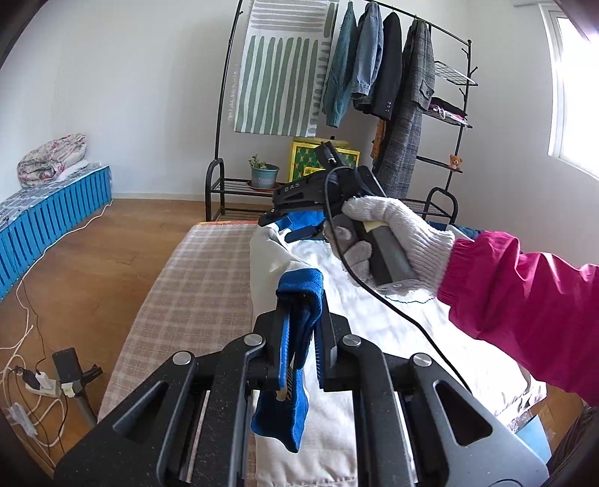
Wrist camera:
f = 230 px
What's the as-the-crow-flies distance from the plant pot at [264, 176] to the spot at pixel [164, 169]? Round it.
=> 87 cm
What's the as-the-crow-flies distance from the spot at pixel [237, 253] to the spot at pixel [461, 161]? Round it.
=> 145 cm
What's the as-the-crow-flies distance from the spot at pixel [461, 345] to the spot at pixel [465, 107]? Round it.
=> 146 cm
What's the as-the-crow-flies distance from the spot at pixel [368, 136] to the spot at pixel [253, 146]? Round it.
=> 70 cm
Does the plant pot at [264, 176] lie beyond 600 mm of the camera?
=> Yes
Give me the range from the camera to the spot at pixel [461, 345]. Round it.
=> 29 cm
